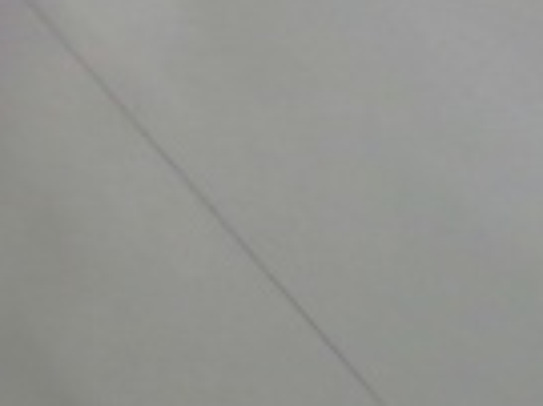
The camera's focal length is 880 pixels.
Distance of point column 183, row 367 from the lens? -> Close to 20.6 centimeters.
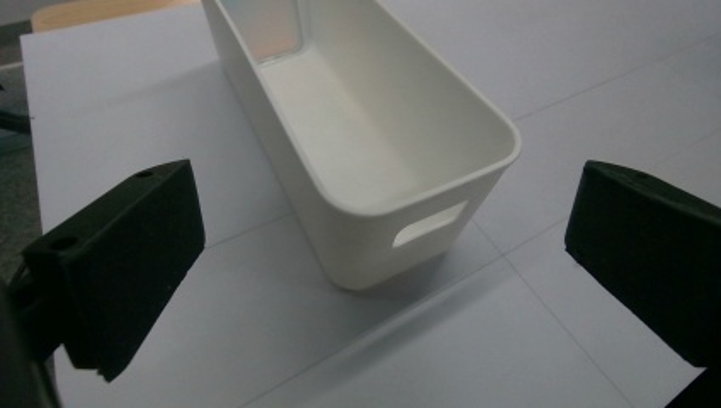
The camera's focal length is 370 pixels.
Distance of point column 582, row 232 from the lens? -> Close to 8.5 centimeters.
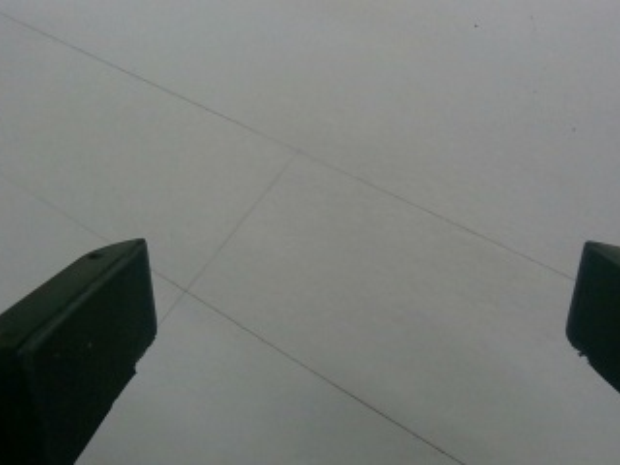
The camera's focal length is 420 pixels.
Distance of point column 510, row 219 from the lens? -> Close to 20.0 centimeters.
